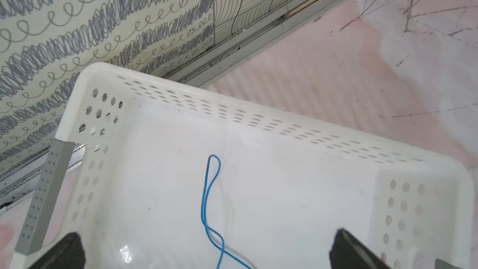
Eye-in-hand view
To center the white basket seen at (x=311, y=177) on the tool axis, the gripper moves 0.102 meters to the right and 0.084 meters down.
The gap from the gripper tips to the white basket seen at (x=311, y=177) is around 0.184 meters.
